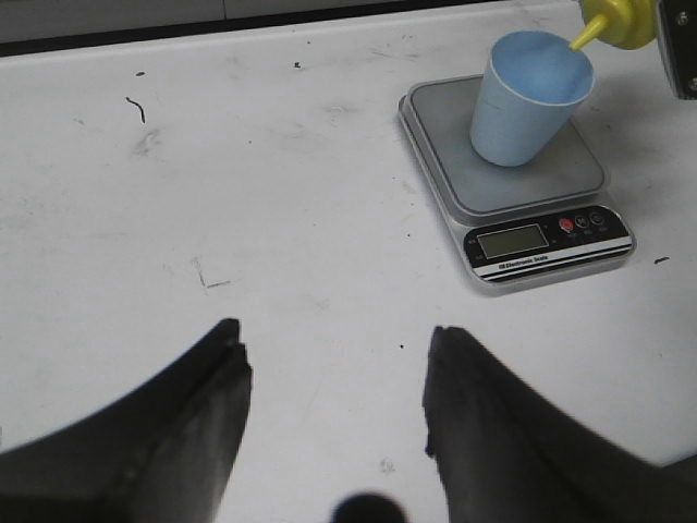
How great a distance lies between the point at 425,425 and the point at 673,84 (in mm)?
260

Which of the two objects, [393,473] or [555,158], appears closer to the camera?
[393,473]

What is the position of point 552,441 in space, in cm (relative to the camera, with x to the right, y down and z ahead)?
(2.8, 2.8, 7.4)

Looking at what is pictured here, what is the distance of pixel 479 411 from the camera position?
9.1cm

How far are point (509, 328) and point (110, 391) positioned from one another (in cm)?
28.4

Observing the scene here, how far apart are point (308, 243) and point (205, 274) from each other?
0.271 feet

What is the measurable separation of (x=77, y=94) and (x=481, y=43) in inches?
15.98

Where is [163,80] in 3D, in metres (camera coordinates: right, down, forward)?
(-0.174, -0.147, 0.503)

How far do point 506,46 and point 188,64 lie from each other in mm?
297

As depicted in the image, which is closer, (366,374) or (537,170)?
(366,374)

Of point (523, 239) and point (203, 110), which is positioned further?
point (203, 110)

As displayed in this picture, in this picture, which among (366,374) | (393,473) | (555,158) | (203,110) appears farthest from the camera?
(203,110)

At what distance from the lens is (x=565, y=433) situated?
7.6cm

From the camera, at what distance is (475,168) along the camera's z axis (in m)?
0.434

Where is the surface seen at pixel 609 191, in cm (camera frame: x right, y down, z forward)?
(23.5, -4.2, 48.6)

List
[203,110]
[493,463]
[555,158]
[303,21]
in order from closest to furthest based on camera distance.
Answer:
[493,463]
[555,158]
[203,110]
[303,21]

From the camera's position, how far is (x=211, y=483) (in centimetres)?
9.1

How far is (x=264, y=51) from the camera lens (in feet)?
1.762

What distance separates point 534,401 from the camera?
0.085m

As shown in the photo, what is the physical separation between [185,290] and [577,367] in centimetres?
29.3

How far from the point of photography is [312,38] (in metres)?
0.554

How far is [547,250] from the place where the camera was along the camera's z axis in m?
0.420

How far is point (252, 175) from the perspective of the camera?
0.455 m
